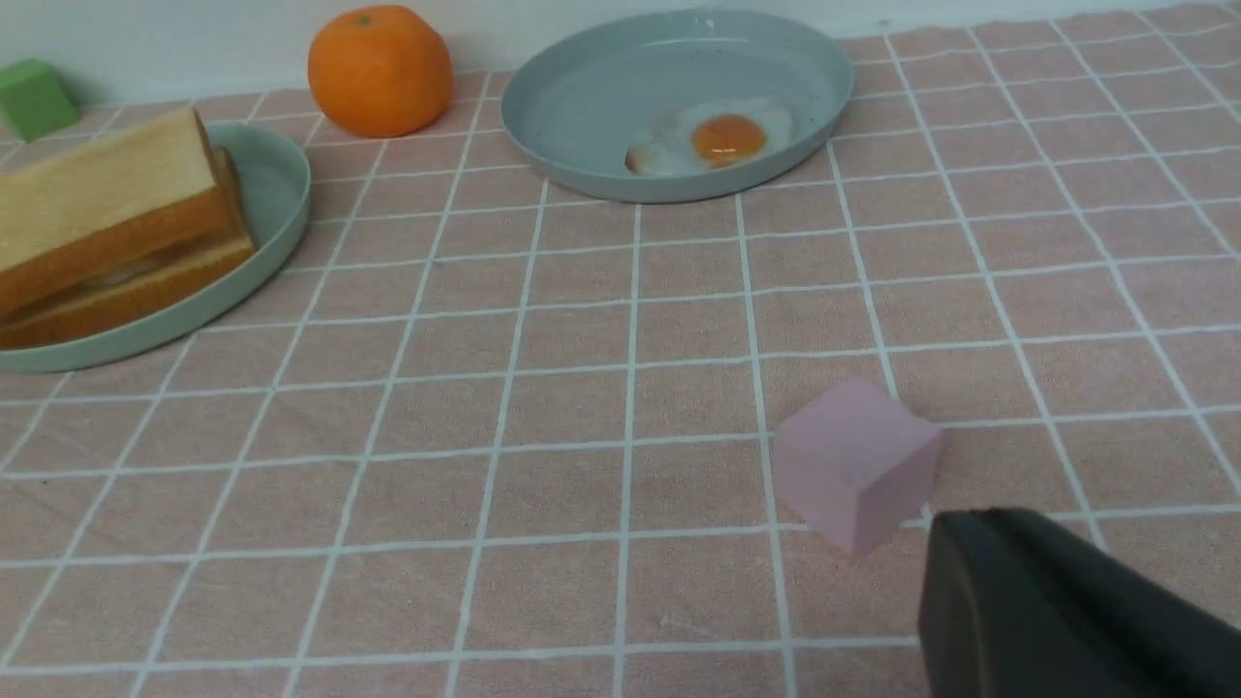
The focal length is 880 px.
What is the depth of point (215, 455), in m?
0.332
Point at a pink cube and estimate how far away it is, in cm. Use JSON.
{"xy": [855, 449], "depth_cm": 25.6}
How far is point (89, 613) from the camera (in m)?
0.286
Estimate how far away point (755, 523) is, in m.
0.284
